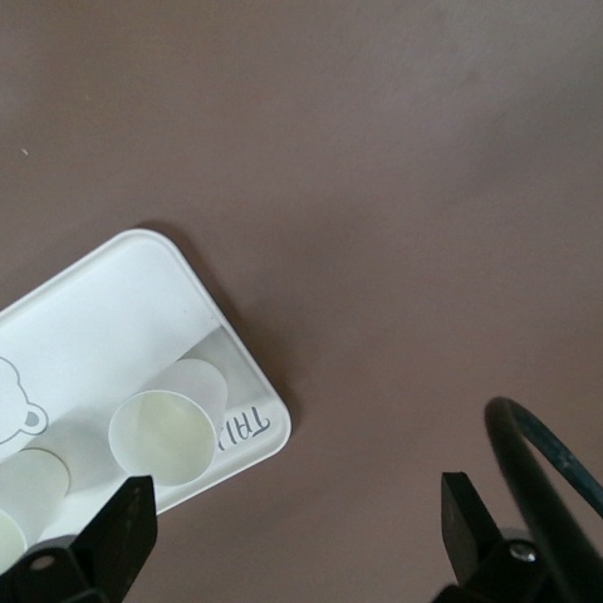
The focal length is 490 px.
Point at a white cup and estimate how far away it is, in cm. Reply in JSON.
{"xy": [148, 449], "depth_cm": 34.1}
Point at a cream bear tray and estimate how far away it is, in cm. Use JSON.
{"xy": [40, 377], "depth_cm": 40.8}
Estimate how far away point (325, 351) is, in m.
0.40
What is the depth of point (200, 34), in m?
0.34
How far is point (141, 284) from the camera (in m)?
0.38
